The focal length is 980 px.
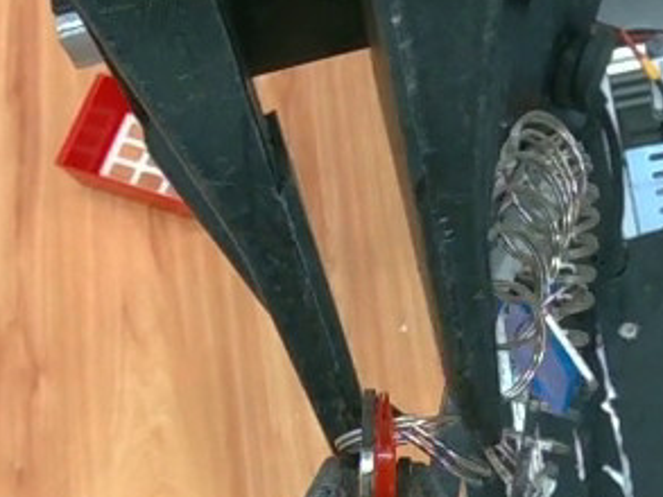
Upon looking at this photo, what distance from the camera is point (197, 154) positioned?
0.131 m

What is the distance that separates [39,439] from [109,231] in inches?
5.28

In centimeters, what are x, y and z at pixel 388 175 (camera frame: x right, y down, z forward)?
(3.4, -4.2, 58.1)

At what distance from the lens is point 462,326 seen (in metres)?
0.139

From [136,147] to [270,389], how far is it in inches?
7.27

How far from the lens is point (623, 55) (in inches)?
22.32

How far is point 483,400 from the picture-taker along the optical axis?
5.64 inches

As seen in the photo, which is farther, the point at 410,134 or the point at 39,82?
the point at 39,82

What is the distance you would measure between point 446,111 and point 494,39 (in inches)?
0.43

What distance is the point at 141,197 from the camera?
2.001ft

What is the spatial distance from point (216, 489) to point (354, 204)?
0.597 ft

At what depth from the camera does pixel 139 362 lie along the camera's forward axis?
583mm

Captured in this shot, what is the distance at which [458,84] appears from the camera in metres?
0.130

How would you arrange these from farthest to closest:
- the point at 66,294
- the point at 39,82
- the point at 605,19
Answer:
the point at 39,82 > the point at 66,294 > the point at 605,19

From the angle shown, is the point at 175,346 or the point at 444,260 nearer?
the point at 444,260

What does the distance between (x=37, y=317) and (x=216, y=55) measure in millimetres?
518

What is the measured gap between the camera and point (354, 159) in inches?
23.24

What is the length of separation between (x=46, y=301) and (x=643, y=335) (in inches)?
14.09

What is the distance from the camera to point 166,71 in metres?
0.128

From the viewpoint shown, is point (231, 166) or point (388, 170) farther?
point (388, 170)

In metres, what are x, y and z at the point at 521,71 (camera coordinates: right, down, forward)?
(0.083, -0.076, 0.432)

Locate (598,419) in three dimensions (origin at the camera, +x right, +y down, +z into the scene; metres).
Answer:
(0.139, 0.088, 0.495)

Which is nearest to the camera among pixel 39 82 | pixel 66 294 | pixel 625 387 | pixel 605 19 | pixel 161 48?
pixel 161 48
